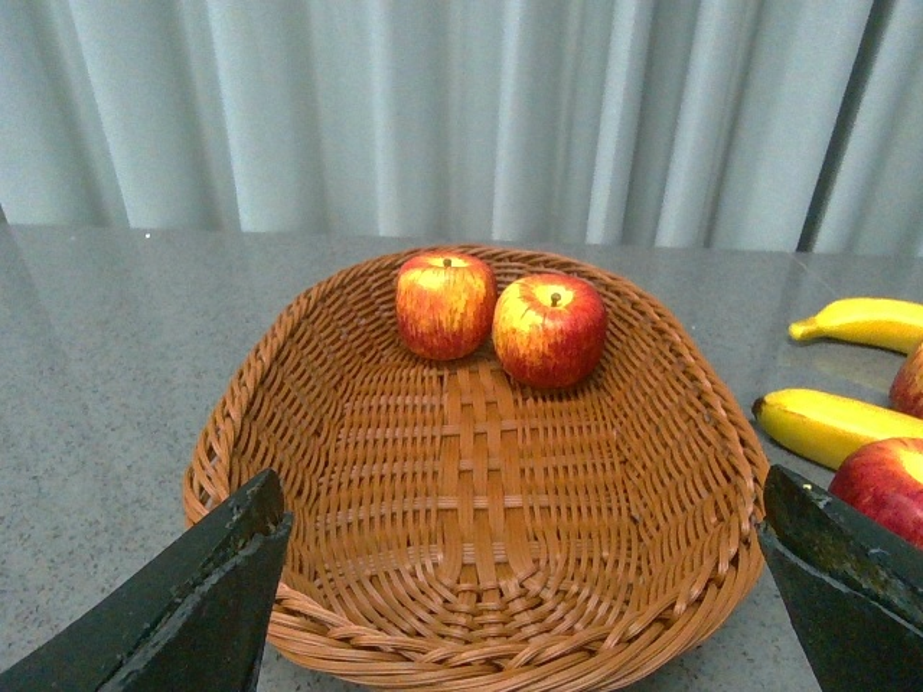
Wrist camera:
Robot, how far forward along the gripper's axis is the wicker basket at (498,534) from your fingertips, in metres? About 0.114 m.
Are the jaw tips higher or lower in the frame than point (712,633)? The jaw tips are higher in the frame.
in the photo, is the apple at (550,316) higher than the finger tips Yes.
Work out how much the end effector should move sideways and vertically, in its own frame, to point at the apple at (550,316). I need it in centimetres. To line the gripper up with the apple at (550,316) in its own frame, it should move 4.3 cm to the right and 7.8 cm down.
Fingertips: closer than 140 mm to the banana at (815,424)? No.
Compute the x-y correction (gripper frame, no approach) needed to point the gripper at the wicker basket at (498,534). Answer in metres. Move 0.009 m to the right and 0.139 m down.
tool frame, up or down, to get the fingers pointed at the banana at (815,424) In the gripper's frame, the vertical direction toward the banana at (815,424) is down.
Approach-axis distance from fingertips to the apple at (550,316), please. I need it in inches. Around 8.7 in to go.
